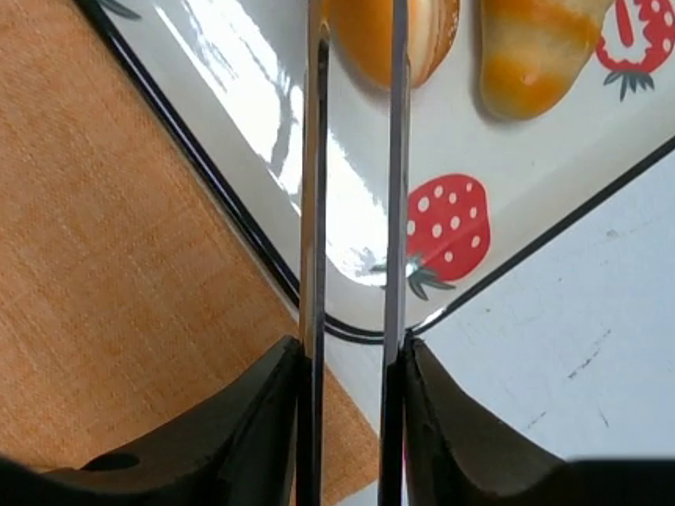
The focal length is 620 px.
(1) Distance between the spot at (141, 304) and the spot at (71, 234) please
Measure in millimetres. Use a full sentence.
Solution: The spot at (141, 304) and the spot at (71, 234) are 39 millimeters apart.
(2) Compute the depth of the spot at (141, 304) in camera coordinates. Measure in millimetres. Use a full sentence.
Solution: The distance between the lens and the spot at (141, 304) is 256 millimeters.
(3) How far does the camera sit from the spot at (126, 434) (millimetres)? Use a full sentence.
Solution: The image puts the spot at (126, 434) at a depth of 264 millimeters.
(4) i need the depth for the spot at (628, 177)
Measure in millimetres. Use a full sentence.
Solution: From the viewpoint of this photo, the spot at (628, 177) is 279 millimeters away.
